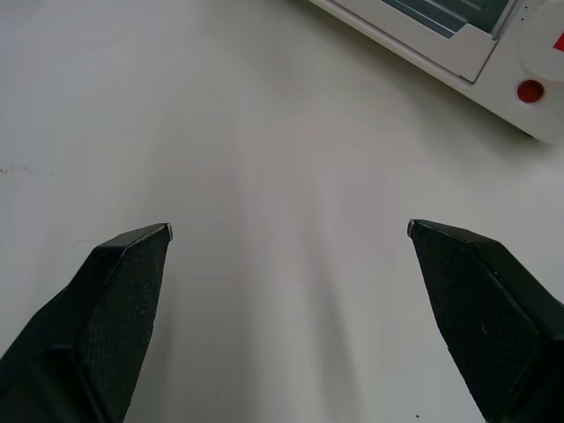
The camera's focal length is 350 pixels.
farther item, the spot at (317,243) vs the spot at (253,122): the spot at (253,122)
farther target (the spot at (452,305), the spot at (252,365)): the spot at (252,365)
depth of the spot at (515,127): 22 centimeters
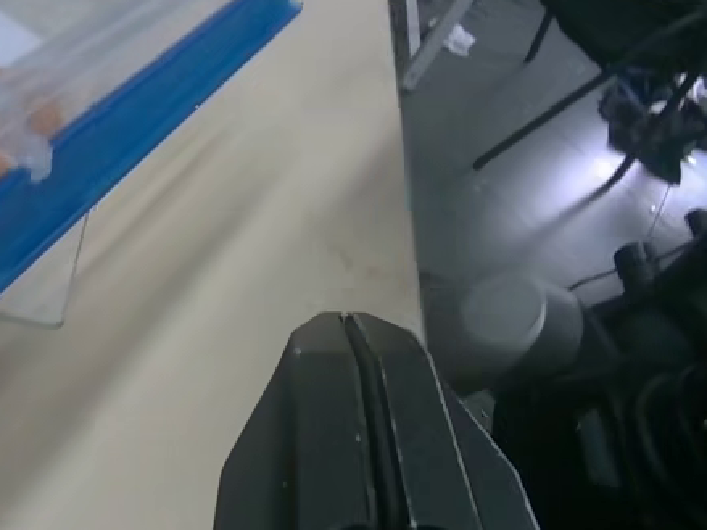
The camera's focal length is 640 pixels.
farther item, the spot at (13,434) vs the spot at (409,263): the spot at (409,263)
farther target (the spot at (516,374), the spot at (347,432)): the spot at (516,374)
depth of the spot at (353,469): 6 centimeters
